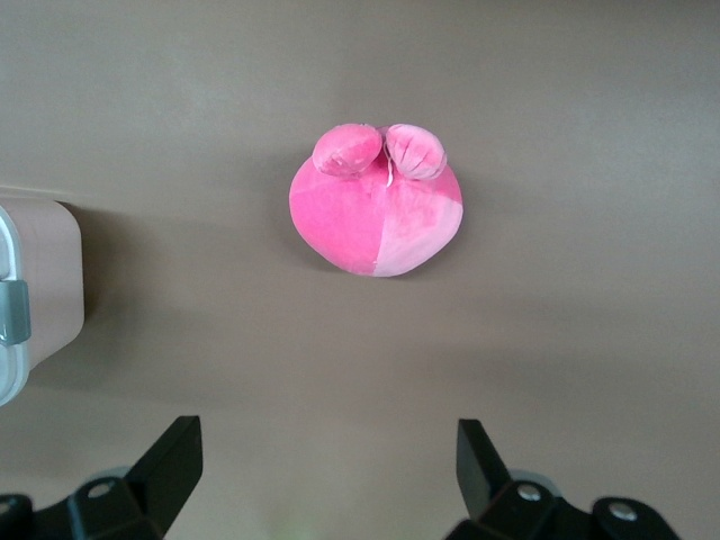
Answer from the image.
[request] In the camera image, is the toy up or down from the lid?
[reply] Up.
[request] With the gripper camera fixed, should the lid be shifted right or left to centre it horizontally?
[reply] Right.
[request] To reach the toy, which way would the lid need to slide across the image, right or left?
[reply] Right.
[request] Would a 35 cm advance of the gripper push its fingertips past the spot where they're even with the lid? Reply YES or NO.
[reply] YES.
